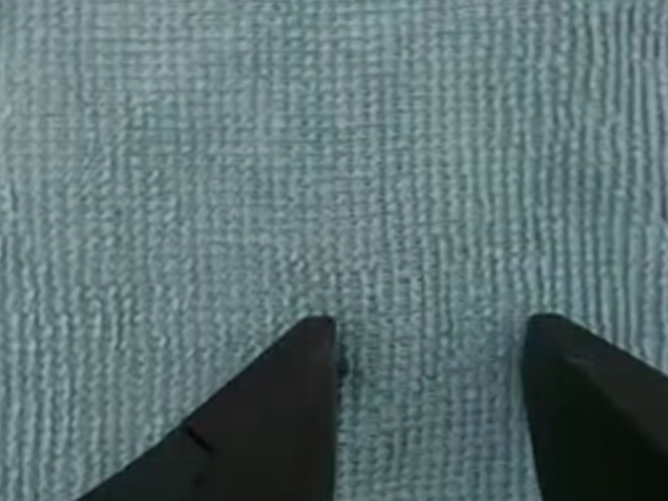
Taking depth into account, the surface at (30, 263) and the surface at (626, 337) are 0.078 m apart.
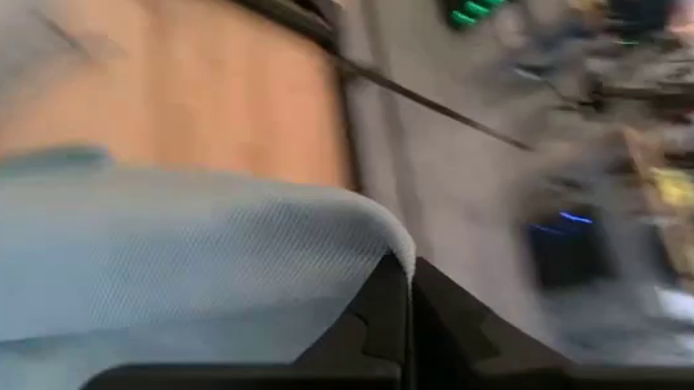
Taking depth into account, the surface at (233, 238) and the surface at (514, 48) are 3.721 m apart.
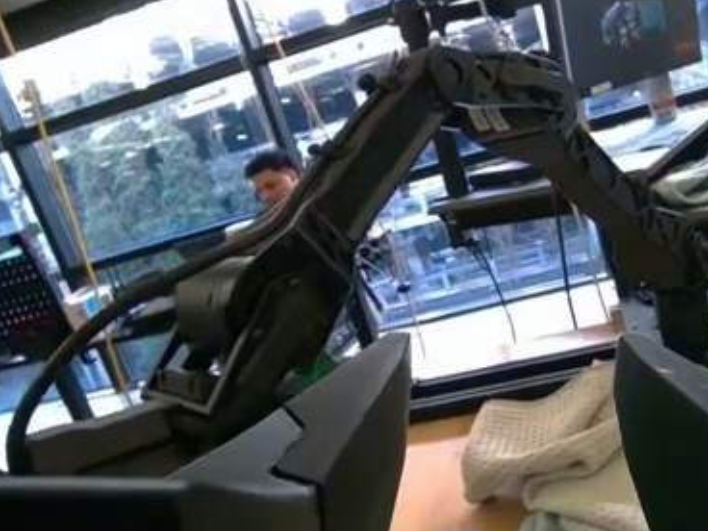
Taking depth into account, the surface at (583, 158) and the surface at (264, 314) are 0.304 m apart.
